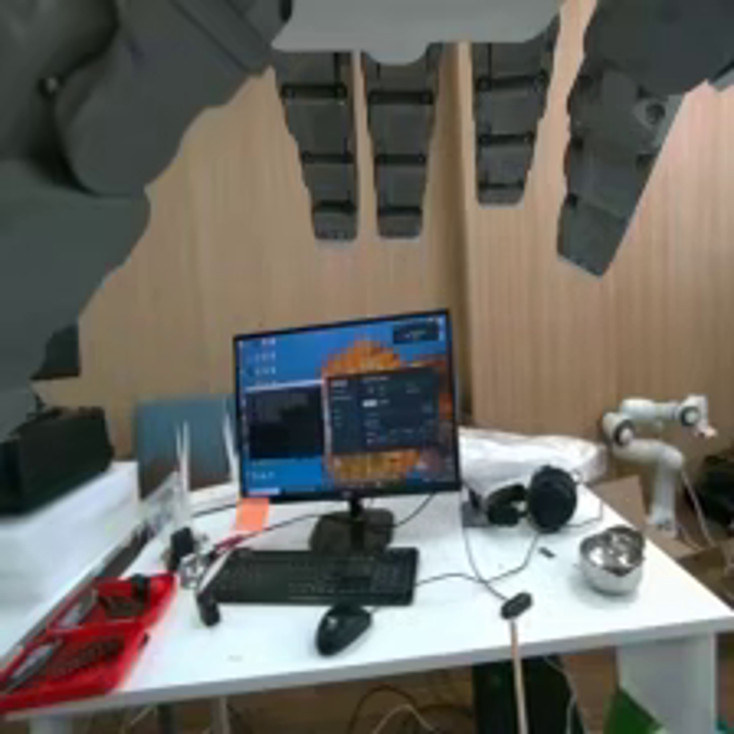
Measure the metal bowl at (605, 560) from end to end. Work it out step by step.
Physical size ≈ 11.0 cm
Edges: (581, 560), (643, 560)
Apparent size = 643 − 581 = 62 px
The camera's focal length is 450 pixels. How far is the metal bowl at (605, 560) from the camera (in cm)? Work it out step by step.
Depth = focal length × physical size ÷ apparent size = 450 × 11.0 ÷ 62 = 79.8 cm
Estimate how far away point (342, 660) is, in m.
0.74
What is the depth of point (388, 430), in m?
1.08
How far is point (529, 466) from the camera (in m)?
1.14
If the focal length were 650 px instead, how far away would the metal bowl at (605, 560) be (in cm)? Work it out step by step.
Depth = focal length × physical size ÷ apparent size = 650 × 11.0 ÷ 62 = 115.3 cm
